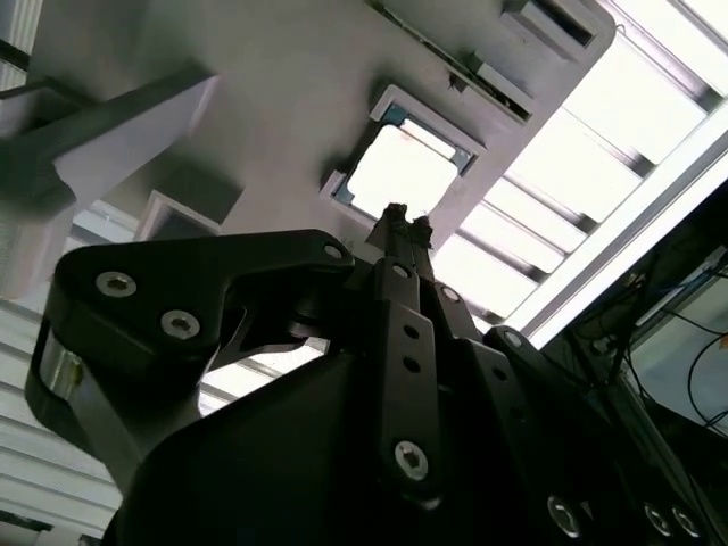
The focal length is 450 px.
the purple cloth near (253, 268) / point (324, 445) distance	Not in this picture
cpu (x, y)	(407, 171)
